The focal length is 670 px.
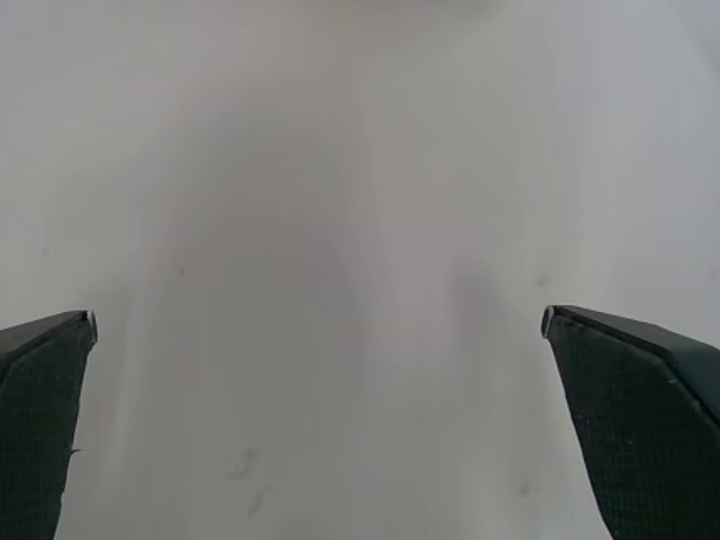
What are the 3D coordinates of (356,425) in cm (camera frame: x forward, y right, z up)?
(13.2, -0.1, -3.1)

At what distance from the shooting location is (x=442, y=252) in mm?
162

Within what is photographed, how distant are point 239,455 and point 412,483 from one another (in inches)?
1.32

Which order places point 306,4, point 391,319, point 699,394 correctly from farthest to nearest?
point 306,4 > point 391,319 > point 699,394

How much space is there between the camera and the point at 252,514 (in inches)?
4.69

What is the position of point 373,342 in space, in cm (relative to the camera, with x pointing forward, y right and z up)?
(14.4, 0.3, -1.6)

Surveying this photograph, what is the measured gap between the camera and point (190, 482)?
121 mm

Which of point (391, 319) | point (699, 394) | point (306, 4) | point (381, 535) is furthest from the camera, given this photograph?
point (306, 4)

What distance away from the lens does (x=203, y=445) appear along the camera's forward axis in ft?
0.413

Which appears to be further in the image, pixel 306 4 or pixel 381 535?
pixel 306 4

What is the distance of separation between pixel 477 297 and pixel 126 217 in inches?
3.36

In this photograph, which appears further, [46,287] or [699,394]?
[46,287]

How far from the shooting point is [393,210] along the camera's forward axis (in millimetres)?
169

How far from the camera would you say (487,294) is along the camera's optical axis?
15.6cm

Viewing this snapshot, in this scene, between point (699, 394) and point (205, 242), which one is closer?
point (699, 394)

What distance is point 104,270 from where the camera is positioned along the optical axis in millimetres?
147

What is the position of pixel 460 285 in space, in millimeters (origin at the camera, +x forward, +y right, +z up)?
(156, 23, -4)

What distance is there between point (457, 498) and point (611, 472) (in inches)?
1.76

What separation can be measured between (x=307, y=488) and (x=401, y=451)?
20 mm

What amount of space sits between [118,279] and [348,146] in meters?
0.072

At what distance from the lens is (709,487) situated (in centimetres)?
6.9

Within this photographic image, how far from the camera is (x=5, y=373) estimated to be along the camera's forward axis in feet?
0.225
